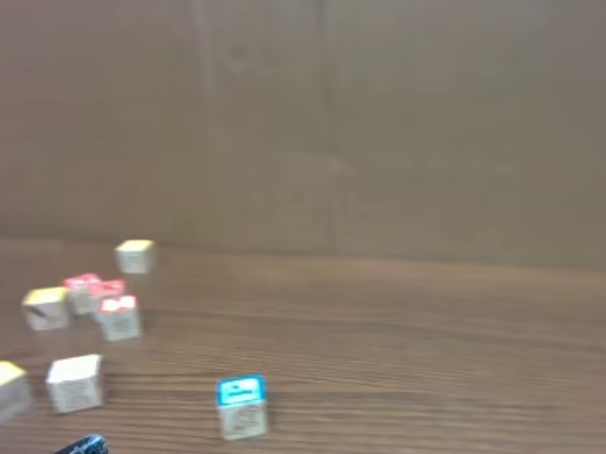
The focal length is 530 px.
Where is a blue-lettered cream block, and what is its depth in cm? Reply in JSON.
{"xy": [242, 389], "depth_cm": 37.1}
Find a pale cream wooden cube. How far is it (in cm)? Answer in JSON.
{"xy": [74, 382], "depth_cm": 38.8}
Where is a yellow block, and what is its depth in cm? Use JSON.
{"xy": [2, 371], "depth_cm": 39.6}
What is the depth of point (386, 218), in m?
0.622
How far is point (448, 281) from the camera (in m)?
0.582
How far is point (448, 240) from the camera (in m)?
0.618
